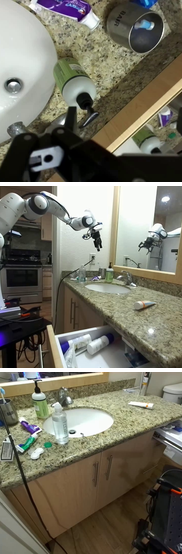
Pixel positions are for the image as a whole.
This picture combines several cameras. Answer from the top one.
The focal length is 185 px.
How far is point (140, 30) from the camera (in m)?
0.353
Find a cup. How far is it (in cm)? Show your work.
Pixel: (119, 31)
Opposite edges: (108, 14), (161, 39)
Size in the image = sqrt((161 - 108)^2 + (39 - 14)^2) = 59 px
True size ≈ 11.9 cm
Depth = focal length * true size / size in the image = 185 * 11.9 / 59 = 37.3 cm
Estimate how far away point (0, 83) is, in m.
0.538
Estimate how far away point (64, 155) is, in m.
0.109
